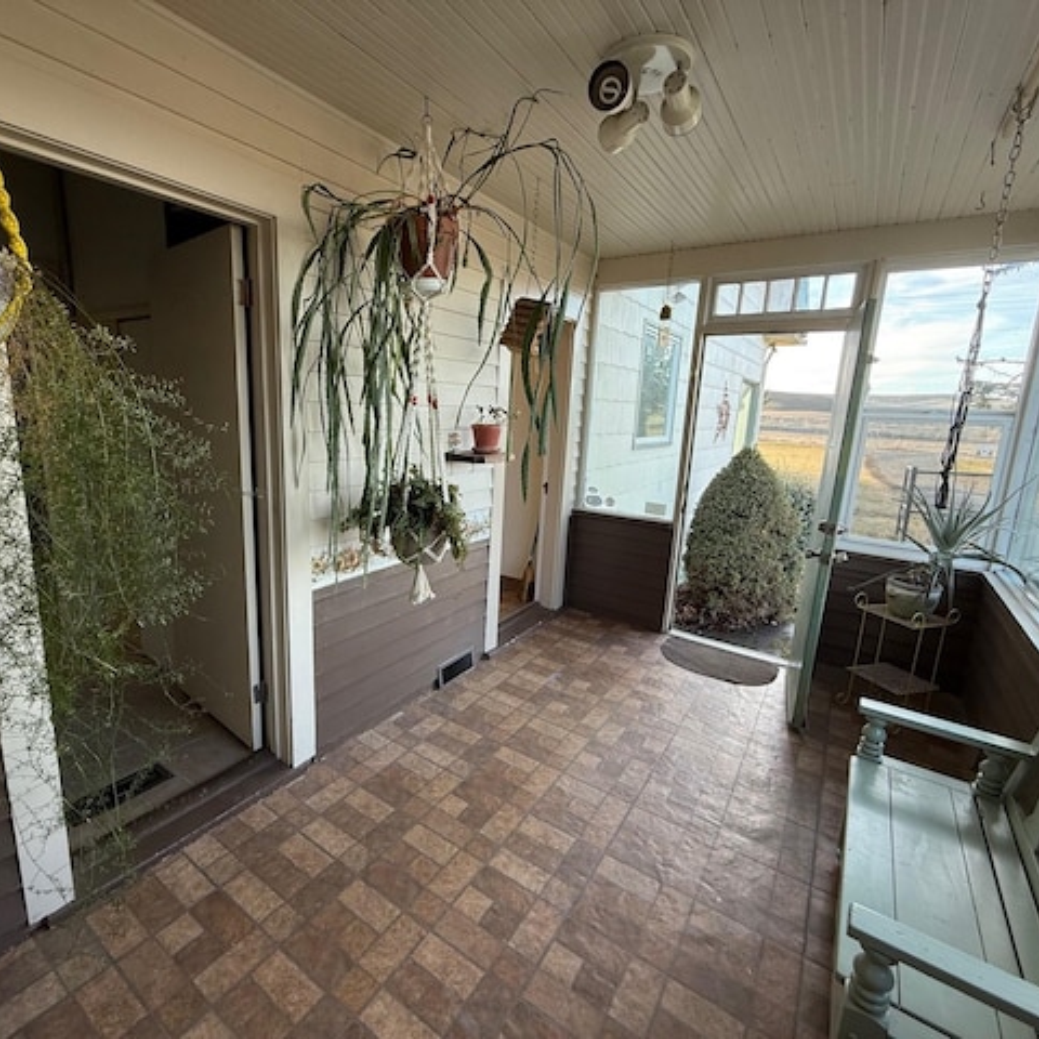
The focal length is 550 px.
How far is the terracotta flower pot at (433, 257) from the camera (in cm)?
170.4
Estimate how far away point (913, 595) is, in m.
2.633
